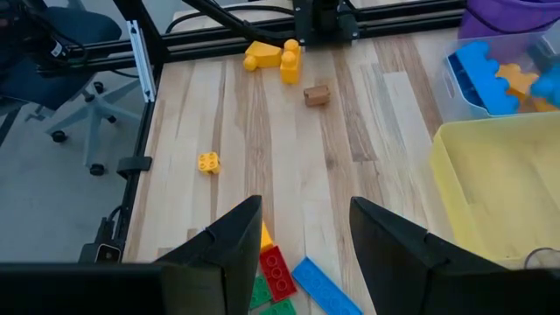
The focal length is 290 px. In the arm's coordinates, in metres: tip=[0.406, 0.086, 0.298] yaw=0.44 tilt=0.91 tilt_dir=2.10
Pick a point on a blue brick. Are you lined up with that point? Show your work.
Blue brick: at (329, 297)
Going straight down, the gripper lands at: (314, 293)
Offset right in the picture ≈ 0.018 m
Offset up in the picture ≈ -0.004 m
Picture right, in the arm's axes = (cos(yaw), sin(yaw)) = (cos(0.44), sin(0.44)) = (0.905, 0.426)
Picture up, in the arm's axes = (-sin(yaw), cos(yaw)) = (-0.426, 0.905)
Move = offset right × picture right + offset up × picture up = 0.018 × (0.905, 0.426) + (-0.004) × (-0.426, 0.905) = (0.018, 0.004) m
Target = tip + move = (0.406, 0.086) + (0.018, 0.004) = (0.424, 0.090) m
Distance to move = √(0.018² + 0.004²) = 0.018 m
Lined up (within 0.02 m)? 0.018 < 0.02, so yes
